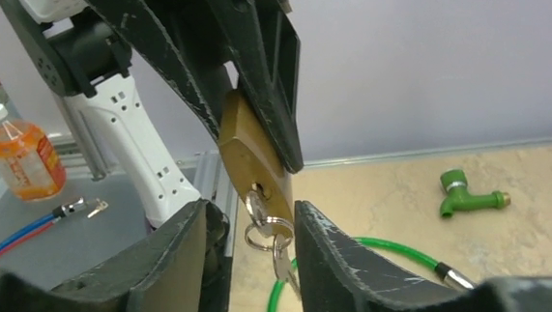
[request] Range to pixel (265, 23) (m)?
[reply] 0.205 m.
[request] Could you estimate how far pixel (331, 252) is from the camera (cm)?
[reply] 9.5 cm.
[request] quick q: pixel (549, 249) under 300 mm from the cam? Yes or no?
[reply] No.
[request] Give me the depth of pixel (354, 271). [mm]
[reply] 84 mm.
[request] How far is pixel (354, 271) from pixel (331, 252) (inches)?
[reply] 0.4 in.
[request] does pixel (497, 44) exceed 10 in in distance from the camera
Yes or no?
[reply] Yes.
